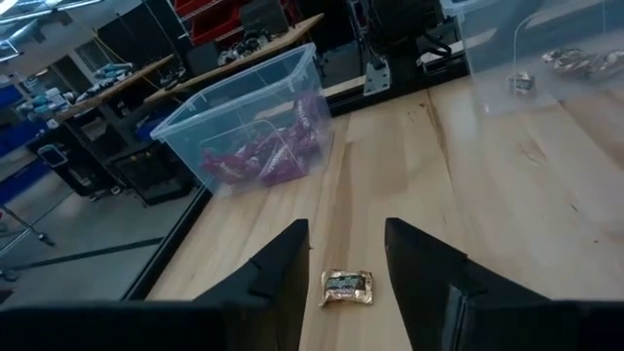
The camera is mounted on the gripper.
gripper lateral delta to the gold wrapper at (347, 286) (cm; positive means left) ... -2
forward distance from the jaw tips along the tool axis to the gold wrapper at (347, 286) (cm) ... 13
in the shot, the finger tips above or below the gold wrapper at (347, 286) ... above
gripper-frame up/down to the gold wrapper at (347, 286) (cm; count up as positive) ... -13
